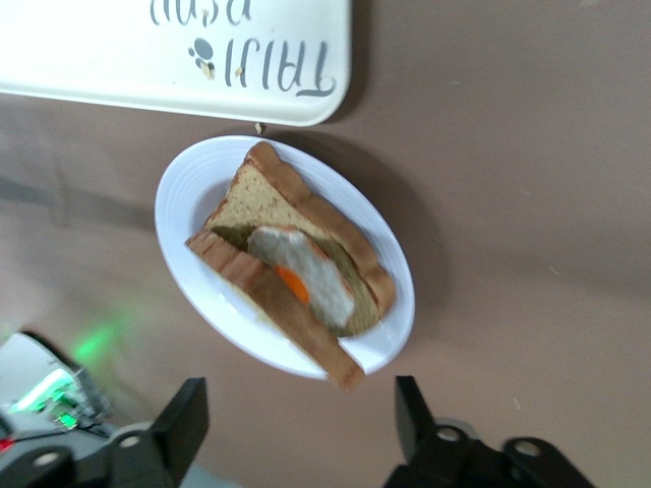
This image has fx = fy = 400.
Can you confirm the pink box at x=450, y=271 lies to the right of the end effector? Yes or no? No pink box in this image
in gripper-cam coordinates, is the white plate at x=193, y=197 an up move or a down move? up
